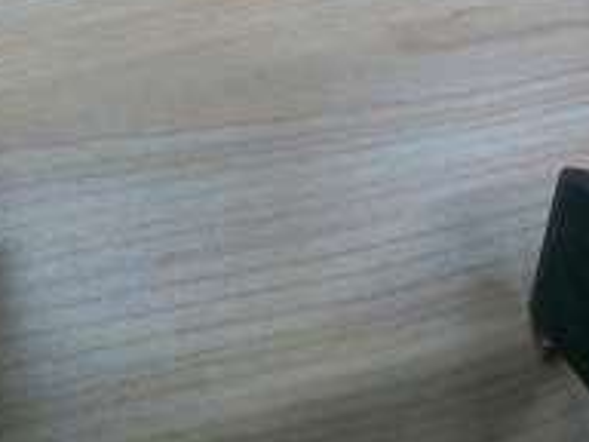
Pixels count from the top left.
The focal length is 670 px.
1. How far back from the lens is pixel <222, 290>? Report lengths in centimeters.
Roughly 10.3 cm.
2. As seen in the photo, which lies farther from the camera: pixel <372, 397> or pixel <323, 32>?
It would be pixel <323, 32>.
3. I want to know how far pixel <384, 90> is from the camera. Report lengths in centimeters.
12.0 cm from the camera.
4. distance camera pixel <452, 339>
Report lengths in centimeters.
The camera is 10.6 cm from pixel <452, 339>.
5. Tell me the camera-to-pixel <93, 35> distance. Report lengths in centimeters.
11.7 cm or so.
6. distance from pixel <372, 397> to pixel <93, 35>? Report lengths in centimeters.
roughly 7.8 cm
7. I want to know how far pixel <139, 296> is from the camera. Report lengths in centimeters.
10.1 cm or so.
